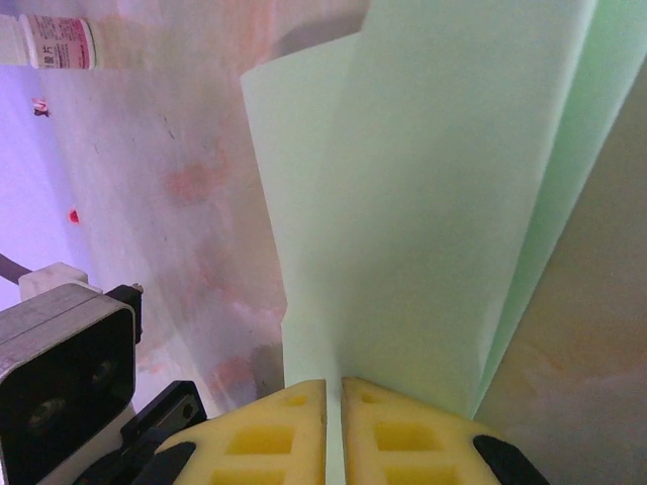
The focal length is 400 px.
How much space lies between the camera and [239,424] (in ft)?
0.228

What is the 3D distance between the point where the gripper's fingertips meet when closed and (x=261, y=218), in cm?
5.8

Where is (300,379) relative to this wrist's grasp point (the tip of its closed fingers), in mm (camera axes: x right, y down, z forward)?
(-9, 5, 26)

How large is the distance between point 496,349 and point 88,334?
4.20 inches

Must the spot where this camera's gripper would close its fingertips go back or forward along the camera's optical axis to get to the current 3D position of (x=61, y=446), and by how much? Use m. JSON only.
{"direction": "forward", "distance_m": 0.022}

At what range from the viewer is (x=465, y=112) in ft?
0.198

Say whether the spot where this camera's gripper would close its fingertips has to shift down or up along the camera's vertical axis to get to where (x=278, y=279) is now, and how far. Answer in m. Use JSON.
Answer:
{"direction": "up", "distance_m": 0.025}

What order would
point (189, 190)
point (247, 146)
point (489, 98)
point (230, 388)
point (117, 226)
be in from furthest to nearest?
point (117, 226)
point (230, 388)
point (189, 190)
point (247, 146)
point (489, 98)

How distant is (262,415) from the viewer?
2.85 inches

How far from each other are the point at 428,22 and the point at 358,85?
0.057ft

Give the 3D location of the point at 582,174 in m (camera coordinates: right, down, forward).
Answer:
(0.033, -0.009, 0.050)

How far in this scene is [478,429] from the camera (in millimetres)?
66

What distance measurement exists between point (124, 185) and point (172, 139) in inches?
4.76

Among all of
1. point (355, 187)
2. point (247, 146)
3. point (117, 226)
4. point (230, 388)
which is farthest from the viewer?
point (117, 226)

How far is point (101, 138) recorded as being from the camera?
291 millimetres

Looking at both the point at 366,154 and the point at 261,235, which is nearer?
the point at 366,154

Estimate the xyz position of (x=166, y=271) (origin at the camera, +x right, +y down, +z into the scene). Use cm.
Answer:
(-9.5, 1.7, 23.3)

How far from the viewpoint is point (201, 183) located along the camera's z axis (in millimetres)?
155

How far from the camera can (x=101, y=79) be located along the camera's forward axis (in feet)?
0.804

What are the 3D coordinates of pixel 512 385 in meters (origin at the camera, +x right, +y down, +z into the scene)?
(0.032, 0.024, 0.066)

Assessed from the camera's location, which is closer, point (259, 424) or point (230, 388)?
point (259, 424)

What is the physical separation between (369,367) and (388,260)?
0.028 metres

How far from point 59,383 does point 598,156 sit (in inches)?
5.17

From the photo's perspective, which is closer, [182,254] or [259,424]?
[259,424]

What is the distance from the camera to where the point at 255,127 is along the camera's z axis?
10.8 centimetres

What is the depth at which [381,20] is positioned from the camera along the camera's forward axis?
0.222ft

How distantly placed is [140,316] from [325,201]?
86mm
